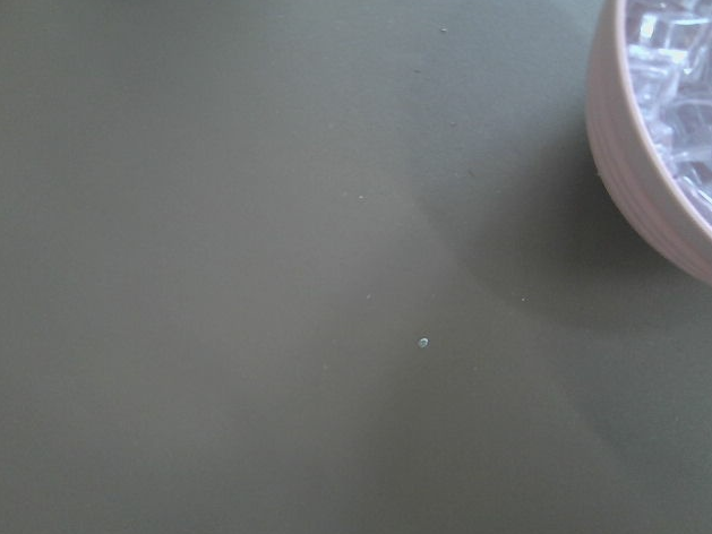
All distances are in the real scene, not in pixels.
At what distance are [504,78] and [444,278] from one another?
11.3cm

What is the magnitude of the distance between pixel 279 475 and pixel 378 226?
13.2cm

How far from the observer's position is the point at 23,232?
0.867 ft

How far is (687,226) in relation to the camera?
0.18m

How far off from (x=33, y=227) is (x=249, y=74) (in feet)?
0.44

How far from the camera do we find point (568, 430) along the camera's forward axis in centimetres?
26.0

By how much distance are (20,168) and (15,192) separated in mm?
13

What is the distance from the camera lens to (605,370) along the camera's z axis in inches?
10.39

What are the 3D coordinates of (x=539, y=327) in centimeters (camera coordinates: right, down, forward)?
(9.3, 3.1, 26.6)

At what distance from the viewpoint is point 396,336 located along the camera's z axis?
0.26m

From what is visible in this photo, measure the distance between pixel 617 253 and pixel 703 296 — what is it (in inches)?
1.95

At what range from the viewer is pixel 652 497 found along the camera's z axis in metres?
0.26

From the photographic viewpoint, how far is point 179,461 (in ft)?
0.83

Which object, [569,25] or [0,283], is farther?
[569,25]

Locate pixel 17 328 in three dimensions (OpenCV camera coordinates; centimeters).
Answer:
(-16.6, 3.0, 25.8)

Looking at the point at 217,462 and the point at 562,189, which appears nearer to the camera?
the point at 217,462

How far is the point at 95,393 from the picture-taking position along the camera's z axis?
0.840 ft

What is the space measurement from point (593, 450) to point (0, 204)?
321mm

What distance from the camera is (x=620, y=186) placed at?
8.37 inches

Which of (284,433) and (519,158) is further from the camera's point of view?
(519,158)

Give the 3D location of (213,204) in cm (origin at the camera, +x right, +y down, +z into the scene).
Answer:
(-7.3, -3.2, 26.9)
